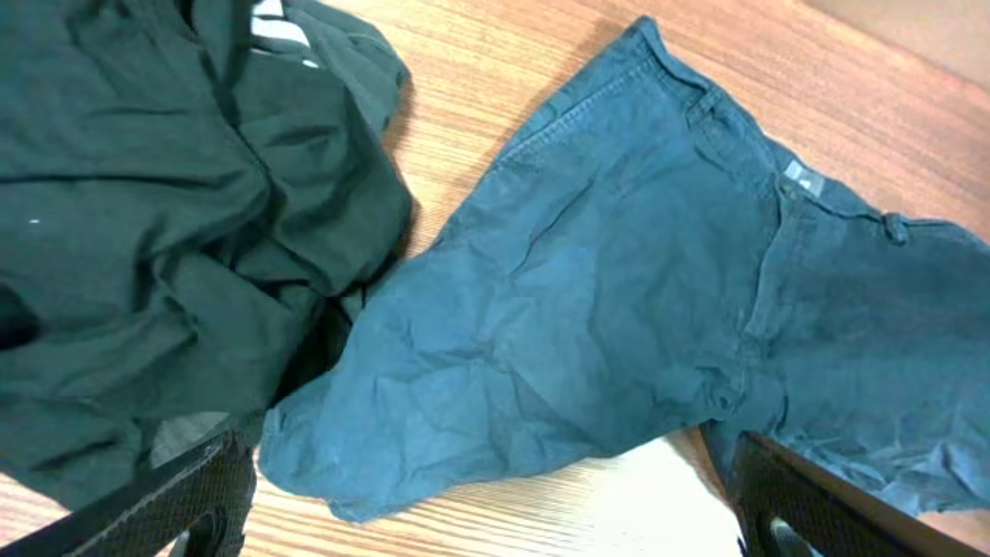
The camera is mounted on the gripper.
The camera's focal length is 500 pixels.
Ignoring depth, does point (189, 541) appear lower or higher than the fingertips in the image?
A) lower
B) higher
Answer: A
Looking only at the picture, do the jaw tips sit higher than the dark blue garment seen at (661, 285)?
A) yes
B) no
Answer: B
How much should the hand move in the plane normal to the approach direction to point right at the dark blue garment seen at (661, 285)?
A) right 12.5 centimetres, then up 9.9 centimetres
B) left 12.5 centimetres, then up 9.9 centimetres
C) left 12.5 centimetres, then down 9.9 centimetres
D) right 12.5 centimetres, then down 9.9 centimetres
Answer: D
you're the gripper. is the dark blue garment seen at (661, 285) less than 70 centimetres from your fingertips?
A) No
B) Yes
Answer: B
